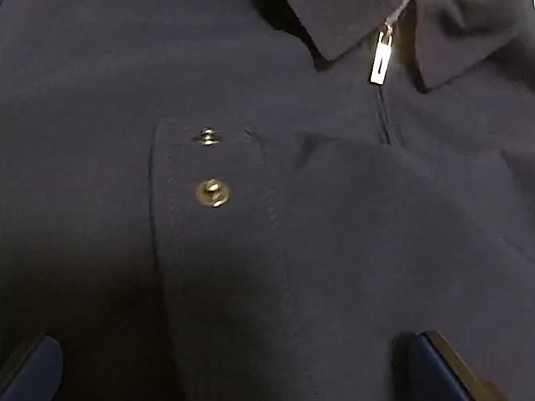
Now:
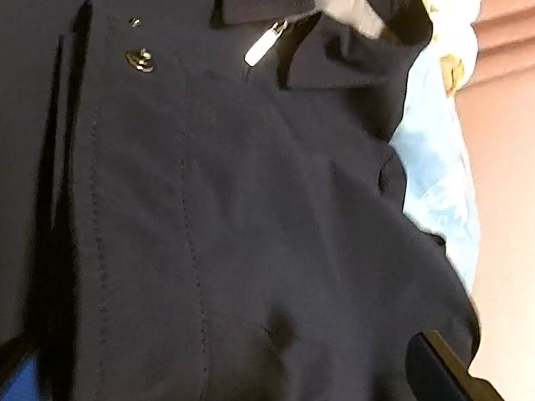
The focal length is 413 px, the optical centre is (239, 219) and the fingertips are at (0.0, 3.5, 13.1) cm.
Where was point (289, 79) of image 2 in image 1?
[425, 81]
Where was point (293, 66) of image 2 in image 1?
[421, 66]
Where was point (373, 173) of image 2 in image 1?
out of view
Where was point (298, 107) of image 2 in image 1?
[451, 105]
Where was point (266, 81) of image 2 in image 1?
[404, 94]
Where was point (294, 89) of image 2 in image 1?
[437, 88]
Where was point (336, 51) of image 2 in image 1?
[454, 27]
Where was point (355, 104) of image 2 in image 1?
[507, 68]
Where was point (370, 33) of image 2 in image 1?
out of view
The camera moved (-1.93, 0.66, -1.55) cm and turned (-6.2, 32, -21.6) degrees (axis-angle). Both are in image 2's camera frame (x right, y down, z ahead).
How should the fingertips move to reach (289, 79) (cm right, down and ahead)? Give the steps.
Same point in image 1: (425, 81)
Lens distortion: too large to triangulate
Depth by eye ≈ 22.2 cm
Right of the camera ≈ 2.8 cm
Down from the camera ≈ -7.9 cm
Offset = (right, down, depth) − fingertips = (2.8, -7.9, 22.2) − (0.0, 3.5, 13.1) = (2.8, -11.4, 9.1) cm
Is that point where the fingertips would close? no
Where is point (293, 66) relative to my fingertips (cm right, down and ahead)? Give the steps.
Same point in image 1: (421, 66)
Lens distortion: too large to triangulate
Depth by eye ≈ 21.9 cm
Right of the camera ≈ 3.0 cm
Down from the camera ≈ -8.6 cm
Offset = (right, down, depth) − fingertips = (3.0, -8.6, 21.9) − (0.0, 3.5, 13.1) = (3.0, -12.1, 8.8) cm
Is that point where the fingertips would close? no
